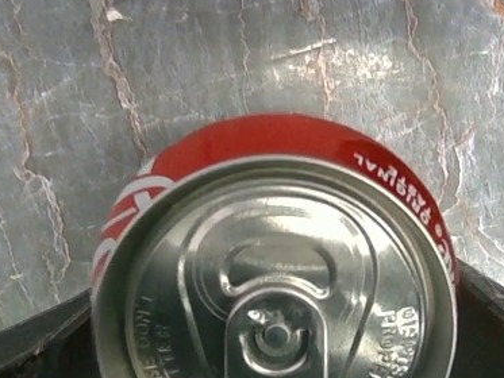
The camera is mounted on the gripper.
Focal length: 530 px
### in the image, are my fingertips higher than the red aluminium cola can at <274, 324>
Yes.

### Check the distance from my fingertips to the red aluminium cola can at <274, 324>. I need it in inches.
About 2.5 inches.

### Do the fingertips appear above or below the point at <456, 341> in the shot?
Above.

